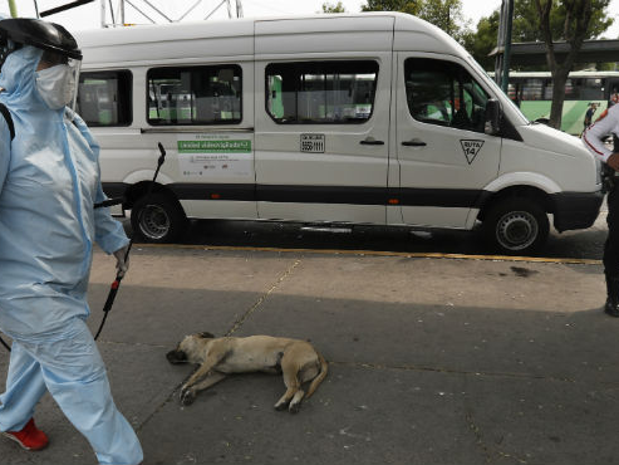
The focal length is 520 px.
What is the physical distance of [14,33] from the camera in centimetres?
192

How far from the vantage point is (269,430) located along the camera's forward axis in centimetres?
270

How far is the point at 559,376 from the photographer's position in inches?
124

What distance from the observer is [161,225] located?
673cm

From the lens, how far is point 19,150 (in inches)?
76.4

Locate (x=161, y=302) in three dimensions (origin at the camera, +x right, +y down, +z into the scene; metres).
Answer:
(-1.31, 0.62, 4.57)

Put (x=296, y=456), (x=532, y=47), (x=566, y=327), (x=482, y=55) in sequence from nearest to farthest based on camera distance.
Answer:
(x=296, y=456) < (x=566, y=327) < (x=532, y=47) < (x=482, y=55)

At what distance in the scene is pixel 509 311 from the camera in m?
4.16

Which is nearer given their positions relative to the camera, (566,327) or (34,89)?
(34,89)

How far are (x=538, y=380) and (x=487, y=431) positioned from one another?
0.68 meters

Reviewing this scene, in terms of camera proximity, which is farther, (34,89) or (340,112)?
(340,112)

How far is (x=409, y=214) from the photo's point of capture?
5906 mm

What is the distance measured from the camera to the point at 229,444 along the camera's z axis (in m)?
2.60

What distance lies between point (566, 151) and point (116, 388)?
490cm

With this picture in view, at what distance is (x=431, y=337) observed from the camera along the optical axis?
12.2ft

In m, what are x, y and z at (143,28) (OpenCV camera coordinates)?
(-2.00, -2.46, 6.22)

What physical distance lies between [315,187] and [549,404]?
3.70 metres

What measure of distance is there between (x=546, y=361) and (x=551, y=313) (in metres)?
0.87

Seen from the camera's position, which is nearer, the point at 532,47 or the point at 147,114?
the point at 147,114

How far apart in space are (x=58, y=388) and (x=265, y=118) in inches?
175

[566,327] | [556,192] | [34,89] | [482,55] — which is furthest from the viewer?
[482,55]

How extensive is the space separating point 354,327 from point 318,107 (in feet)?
9.65

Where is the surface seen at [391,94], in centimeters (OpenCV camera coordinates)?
(90, -151, 566)
